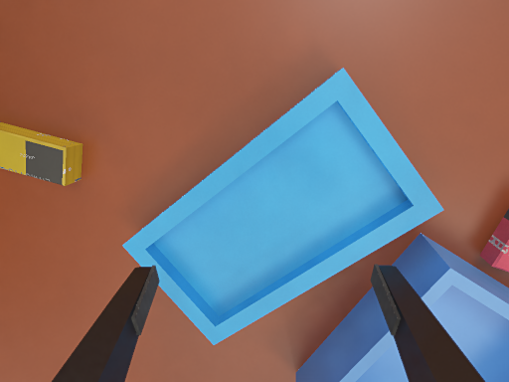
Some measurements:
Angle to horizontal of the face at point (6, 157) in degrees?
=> 0
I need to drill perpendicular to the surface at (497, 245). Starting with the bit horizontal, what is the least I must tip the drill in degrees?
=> 0
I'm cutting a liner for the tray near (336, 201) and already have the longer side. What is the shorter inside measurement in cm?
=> 5
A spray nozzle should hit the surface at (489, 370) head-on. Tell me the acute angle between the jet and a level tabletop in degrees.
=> 90
